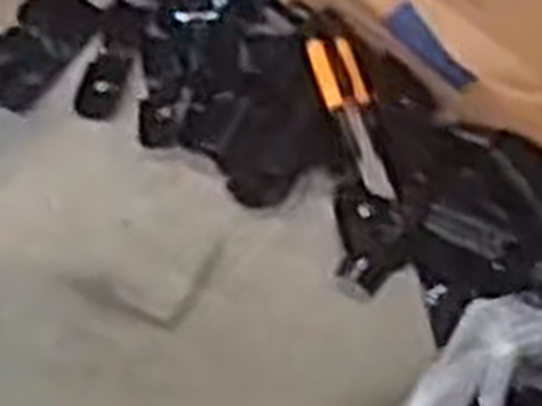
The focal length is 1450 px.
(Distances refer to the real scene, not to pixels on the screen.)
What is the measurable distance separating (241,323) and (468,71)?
9.50 inches

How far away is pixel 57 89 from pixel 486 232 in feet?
1.14

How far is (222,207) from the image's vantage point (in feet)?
3.46

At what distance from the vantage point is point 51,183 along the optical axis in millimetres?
1063

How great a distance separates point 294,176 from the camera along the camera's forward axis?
3.455ft

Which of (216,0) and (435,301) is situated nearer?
(435,301)

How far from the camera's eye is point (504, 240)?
40.27 inches

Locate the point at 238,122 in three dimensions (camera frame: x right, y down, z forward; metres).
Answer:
(-0.024, -0.060, 1.084)

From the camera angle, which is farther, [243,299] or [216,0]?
[216,0]

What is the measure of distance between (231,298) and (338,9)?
0.25m

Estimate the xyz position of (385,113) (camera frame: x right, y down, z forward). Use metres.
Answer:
(0.083, -0.065, 1.060)

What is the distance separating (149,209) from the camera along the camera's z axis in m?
1.06

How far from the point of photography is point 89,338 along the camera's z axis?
992 millimetres

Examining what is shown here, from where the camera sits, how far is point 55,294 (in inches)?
39.93

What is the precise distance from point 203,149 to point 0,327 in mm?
201

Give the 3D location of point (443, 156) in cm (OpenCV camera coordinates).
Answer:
(12.4, -3.3, 105.4)

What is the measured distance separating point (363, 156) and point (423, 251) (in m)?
0.08

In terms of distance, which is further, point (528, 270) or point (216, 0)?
point (216, 0)

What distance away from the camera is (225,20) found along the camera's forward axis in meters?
1.15

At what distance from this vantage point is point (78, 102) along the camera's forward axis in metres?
1.11

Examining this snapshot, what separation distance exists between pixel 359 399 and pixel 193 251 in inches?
6.23
